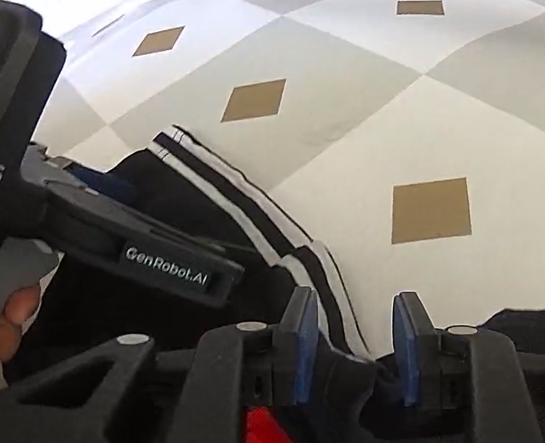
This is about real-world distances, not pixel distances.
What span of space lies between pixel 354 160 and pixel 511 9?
0.847ft

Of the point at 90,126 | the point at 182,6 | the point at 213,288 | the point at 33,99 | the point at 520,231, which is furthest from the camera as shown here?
the point at 182,6

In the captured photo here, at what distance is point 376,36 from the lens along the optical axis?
424 millimetres

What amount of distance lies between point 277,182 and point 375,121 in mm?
79

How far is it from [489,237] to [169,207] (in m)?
0.19

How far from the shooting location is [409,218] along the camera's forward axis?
11.51 inches

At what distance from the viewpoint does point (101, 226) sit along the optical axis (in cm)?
20.5

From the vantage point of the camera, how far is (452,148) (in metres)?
0.32

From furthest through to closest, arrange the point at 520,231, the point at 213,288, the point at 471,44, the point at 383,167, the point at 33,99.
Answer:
the point at 471,44 > the point at 383,167 > the point at 520,231 > the point at 213,288 > the point at 33,99

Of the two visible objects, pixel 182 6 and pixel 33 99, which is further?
pixel 182 6

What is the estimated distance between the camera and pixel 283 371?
96mm

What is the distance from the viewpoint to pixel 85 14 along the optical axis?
0.70m

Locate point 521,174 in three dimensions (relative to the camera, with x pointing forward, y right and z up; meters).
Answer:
(0.290, 0.144, 0.026)

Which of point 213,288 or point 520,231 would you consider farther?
point 520,231

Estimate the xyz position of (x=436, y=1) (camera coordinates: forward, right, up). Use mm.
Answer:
(472, 154, 211)

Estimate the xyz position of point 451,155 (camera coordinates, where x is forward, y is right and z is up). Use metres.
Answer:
(0.316, 0.108, 0.040)

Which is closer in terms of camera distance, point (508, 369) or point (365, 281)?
point (508, 369)

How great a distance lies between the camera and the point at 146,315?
276mm

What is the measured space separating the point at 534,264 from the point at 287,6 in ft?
1.17

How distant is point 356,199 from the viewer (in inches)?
12.32

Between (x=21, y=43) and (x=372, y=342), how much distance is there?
7.69 inches

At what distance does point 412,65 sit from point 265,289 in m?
0.22

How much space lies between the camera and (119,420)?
2.83 inches
